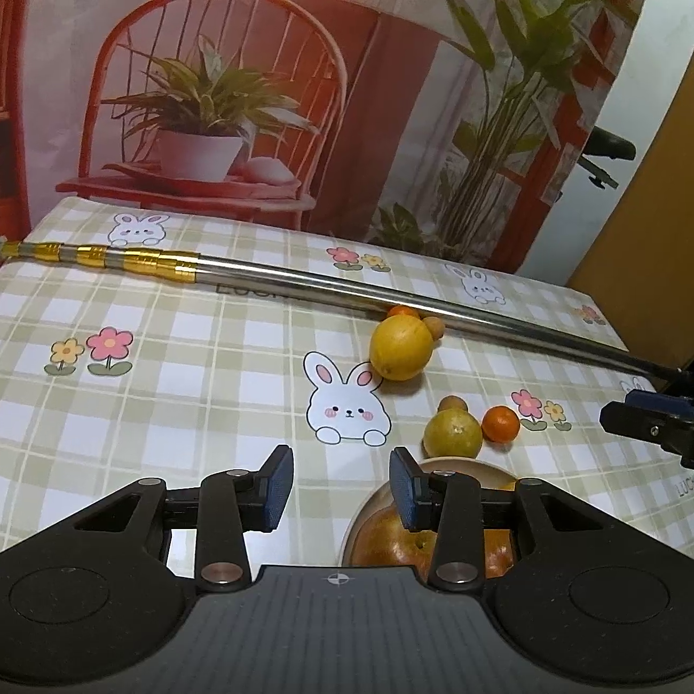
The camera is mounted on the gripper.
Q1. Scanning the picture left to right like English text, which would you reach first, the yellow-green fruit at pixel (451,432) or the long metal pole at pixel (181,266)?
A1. the long metal pole

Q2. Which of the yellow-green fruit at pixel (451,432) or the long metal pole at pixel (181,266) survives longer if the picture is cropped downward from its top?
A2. the yellow-green fruit

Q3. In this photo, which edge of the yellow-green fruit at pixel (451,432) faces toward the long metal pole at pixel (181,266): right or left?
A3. left

